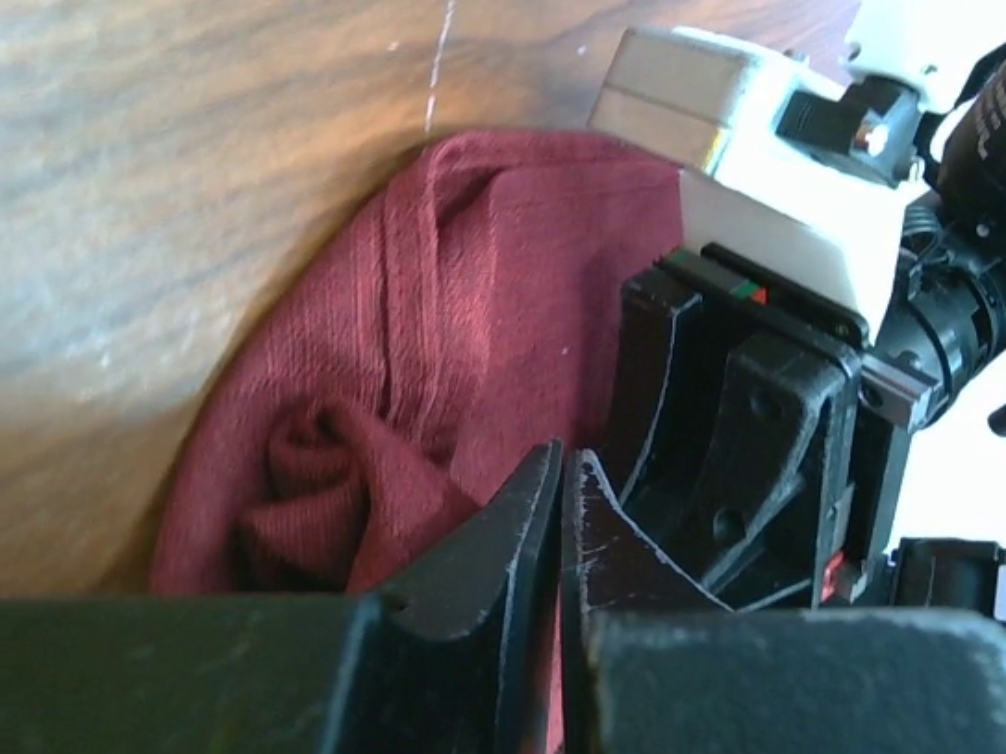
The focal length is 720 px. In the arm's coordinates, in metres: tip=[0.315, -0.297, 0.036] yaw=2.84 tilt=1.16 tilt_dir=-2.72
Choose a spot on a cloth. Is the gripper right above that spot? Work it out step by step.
Cloth: at (440, 343)
Spot straight below the gripper: (468, 444)
Offset right in the picture ≈ -0.016 m
Offset up in the picture ≈ 0.025 m
Picture right, in the arm's axes = (cos(yaw), sin(yaw)) = (cos(2.84), sin(2.84)) = (-0.955, 0.297)
Picture up, in the arm's axes = (-sin(yaw), cos(yaw)) = (-0.297, -0.955)
Move = offset right × picture right + offset up × picture up = -0.016 × (-0.955, 0.297) + 0.025 × (-0.297, -0.955) = (0.008, -0.029) m
Target = tip + move = (0.315, -0.297) + (0.008, -0.029) = (0.323, -0.326) m
Distance to move = √(0.008² + (-0.029)²) = 0.030 m
Lined up (within 0.02 m)? 0.030 ≥ 0.02, so no
